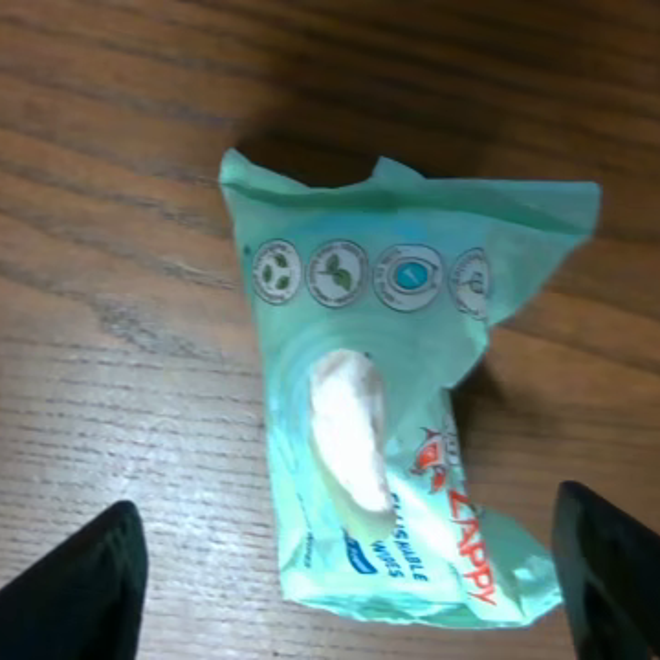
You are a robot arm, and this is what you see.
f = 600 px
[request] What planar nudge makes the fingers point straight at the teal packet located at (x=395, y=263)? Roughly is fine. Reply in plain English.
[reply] 1 cm right and 3 cm up to line up with the teal packet.
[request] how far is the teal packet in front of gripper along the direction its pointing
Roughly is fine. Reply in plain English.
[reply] It's 4 cm.
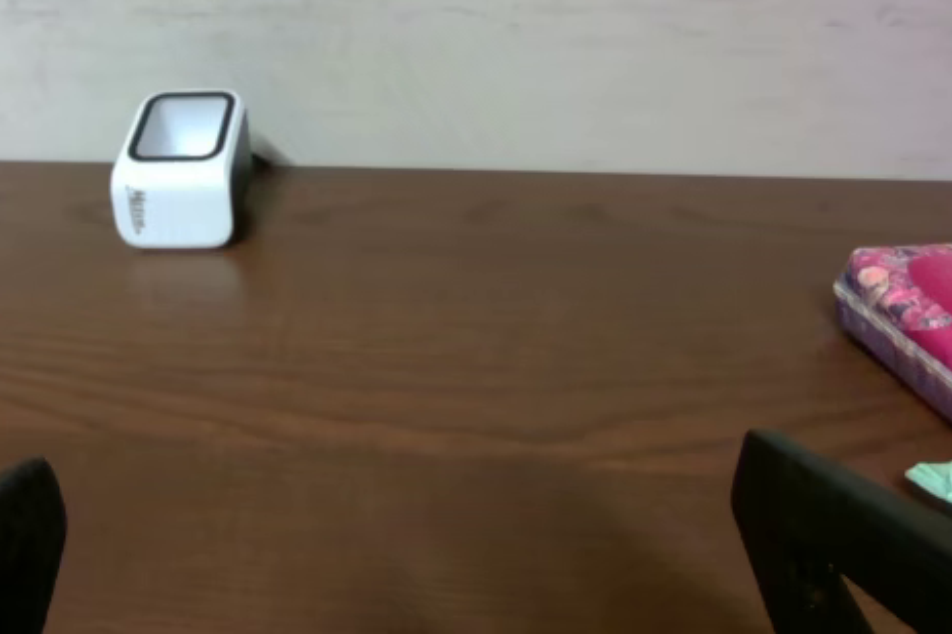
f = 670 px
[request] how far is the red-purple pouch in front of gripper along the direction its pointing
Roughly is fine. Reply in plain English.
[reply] It's 22 cm.
